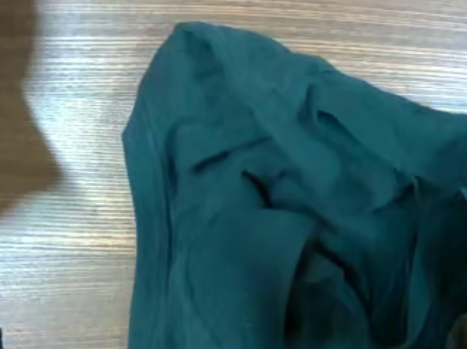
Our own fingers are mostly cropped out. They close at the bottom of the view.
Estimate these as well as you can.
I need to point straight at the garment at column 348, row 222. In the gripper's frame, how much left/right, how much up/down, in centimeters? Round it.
right: 8, down: 8

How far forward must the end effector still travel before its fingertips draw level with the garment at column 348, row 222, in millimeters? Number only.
178

